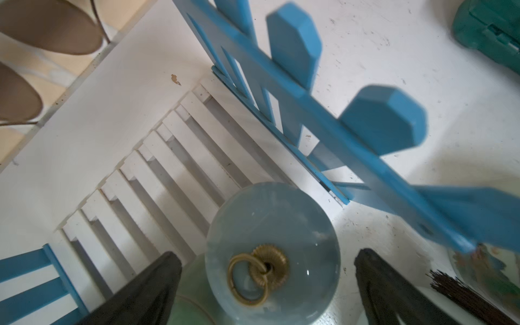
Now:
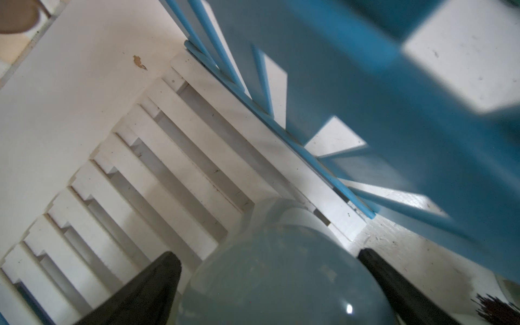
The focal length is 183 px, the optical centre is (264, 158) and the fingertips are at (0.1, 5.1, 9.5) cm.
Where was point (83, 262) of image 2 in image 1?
[125, 228]
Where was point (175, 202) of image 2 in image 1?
[197, 185]
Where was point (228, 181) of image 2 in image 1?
[239, 171]
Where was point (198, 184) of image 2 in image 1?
[215, 172]
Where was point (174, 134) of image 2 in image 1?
[199, 134]
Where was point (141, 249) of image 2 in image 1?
[169, 220]
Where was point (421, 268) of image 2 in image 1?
[389, 250]
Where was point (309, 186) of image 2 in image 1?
[299, 177]
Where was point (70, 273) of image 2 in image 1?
[114, 236]
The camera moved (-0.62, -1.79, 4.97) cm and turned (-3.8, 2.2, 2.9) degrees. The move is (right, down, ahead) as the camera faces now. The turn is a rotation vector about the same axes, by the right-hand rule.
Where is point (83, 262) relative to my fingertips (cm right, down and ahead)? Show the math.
In image 1: (125, 228)
Lens distortion: small
Corrected for the turn = (125, 228) rotated by (3.8, -2.2, -2.9) degrees = (121, 223)
Parallax in y = 223 - 262 = -39 px
Pixels from centre = 223 - 158 = 65 px
Depth = (focal length * move down - pixels from centre * move ahead) / parallax = (183 * (-1.79) - 65 * 4.97) / (-39) = (-327.57 - 323.05) / (-39) = -650.62 / (-39) = 16.7 cm
Right of the camera ~ -16.6 cm
Down from the camera ~ 8.9 cm
From the fingertips = (right, down, depth) - fingertips = (-16.6, 8.9, 16.7) - (0.1, 5.1, 9.5) = (-16.7, 3.8, 7.2) cm
Between the fingers? no
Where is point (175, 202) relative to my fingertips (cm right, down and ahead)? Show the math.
In image 1: (197, 185)
Lens distortion: small
Corrected for the turn = (197, 185) rotated by (3.8, -2.2, -2.9) degrees = (191, 177)
Parallax in y = 177 - 202 = -25 px
Pixels from centre = 177 - 158 = 19 px
Depth = (focal length * move down - pixels from centre * move ahead) / parallax = (183 * (-1.79) - 19 * 4.97) / (-25) = (-327.57 - 94.43) / (-25) = -422 / (-25) = 16.9 cm
Right of the camera ~ -8.2 cm
Down from the camera ~ 3.7 cm
From the fingertips = (right, down, depth) - fingertips = (-8.2, 3.7, 16.9) - (0.1, 5.1, 9.5) = (-8.3, -1.4, 7.4) cm
Between the fingers? no
